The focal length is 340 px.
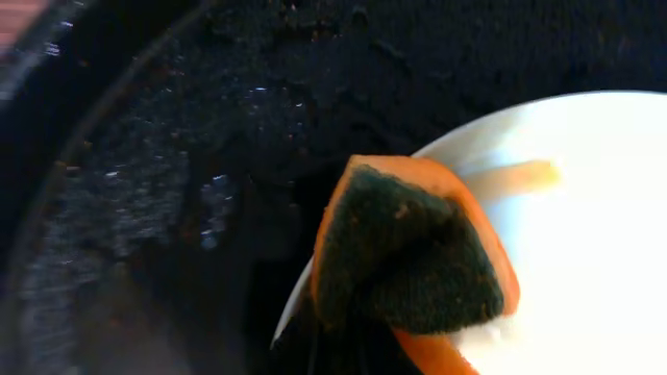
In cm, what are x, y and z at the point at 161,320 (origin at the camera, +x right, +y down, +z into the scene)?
(-5.6, 4.2, 10.8)

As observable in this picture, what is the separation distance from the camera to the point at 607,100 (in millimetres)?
102

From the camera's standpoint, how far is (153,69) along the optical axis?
0.106 m

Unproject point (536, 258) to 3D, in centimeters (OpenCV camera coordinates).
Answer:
(6.3, 2.2, 10.6)

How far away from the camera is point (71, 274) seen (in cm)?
10.7

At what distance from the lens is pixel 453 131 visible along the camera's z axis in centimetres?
10.6

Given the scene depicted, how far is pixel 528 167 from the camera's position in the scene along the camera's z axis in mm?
105

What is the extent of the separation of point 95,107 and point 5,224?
0.152ft

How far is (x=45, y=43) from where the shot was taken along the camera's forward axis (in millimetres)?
107

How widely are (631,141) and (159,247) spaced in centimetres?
15.1

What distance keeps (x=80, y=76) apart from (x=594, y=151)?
0.536 feet

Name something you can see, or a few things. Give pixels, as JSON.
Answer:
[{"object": "sponge", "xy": [412, 255]}]

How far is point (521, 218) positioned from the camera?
105 mm

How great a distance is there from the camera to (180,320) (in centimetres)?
10.7

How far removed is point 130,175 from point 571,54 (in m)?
0.145
